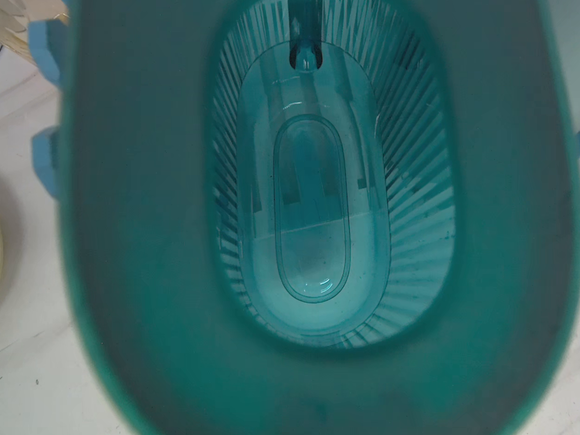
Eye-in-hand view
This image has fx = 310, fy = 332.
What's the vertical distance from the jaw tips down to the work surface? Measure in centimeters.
15.6 centimetres

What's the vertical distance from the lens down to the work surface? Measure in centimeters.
25.8 centimetres

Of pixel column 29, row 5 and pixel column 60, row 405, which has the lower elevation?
pixel column 60, row 405

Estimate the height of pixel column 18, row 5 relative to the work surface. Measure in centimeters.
7.7 centimetres

